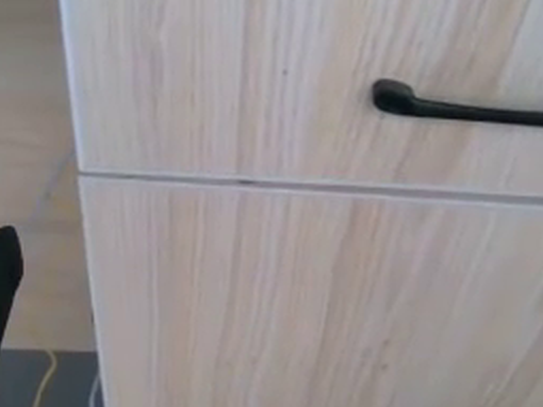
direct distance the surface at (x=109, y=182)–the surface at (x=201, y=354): 16 cm
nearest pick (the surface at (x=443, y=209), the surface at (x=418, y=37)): The surface at (x=418, y=37)
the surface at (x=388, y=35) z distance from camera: 32 cm
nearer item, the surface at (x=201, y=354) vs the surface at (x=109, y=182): The surface at (x=109, y=182)
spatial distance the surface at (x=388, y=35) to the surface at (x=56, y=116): 71 cm
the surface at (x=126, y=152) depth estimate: 35 cm
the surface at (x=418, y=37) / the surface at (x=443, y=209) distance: 11 cm
